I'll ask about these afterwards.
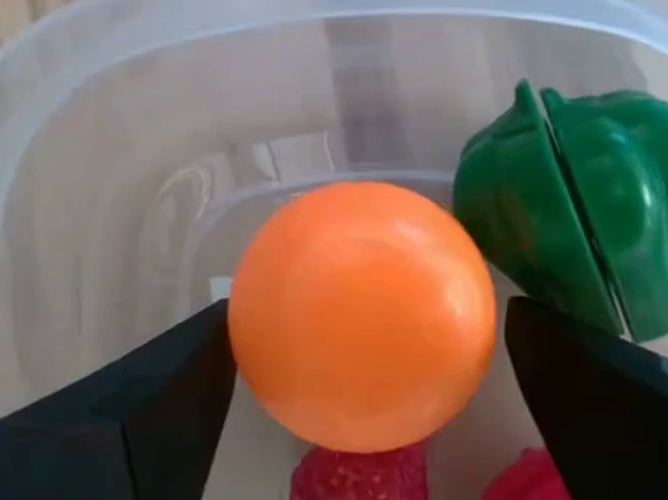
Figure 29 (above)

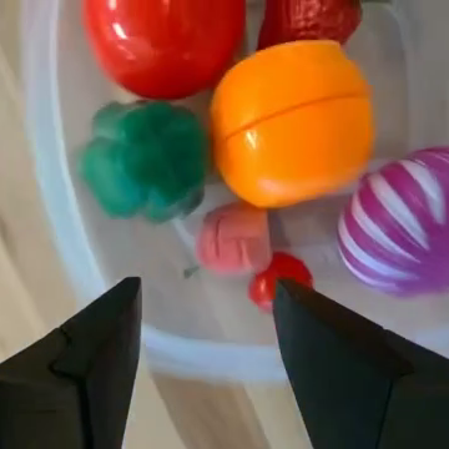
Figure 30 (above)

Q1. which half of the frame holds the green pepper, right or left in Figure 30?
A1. Left

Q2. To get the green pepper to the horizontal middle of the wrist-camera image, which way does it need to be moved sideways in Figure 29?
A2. Left

